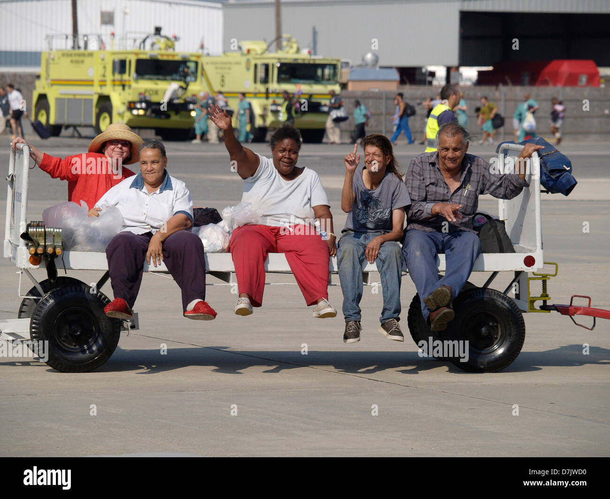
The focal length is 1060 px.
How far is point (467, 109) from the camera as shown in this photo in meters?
41.0

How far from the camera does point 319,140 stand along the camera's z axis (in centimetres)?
3775

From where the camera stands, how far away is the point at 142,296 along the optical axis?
30.6 ft

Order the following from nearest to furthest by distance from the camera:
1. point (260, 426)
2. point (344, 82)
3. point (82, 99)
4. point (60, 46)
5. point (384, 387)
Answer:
point (260, 426) → point (384, 387) → point (82, 99) → point (344, 82) → point (60, 46)

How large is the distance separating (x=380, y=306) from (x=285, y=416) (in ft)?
12.0

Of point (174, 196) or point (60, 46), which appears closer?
point (174, 196)

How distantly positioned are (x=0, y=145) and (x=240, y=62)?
28.8 feet

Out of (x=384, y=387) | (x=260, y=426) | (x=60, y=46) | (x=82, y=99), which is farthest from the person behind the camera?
(x=60, y=46)

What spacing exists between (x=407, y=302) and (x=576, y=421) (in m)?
3.93

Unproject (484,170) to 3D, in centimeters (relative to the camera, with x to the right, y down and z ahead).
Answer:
(116, -51, 686)

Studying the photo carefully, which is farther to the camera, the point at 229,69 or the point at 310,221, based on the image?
the point at 229,69

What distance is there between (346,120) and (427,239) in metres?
30.1

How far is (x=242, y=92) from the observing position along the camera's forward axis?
118ft

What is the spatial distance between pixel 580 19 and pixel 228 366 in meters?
57.8

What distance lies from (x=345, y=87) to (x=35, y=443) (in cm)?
4290

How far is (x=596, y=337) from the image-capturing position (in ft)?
25.6

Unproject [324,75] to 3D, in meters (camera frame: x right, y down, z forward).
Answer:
(0.68, -5.91, 36.03)

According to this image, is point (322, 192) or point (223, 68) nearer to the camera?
point (322, 192)

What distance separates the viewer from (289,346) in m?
7.38

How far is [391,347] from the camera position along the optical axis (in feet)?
24.5

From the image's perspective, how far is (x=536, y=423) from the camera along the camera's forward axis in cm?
531

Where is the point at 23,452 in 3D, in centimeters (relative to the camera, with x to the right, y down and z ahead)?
(-124, 90, 469)

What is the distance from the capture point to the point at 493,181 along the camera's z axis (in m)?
6.84
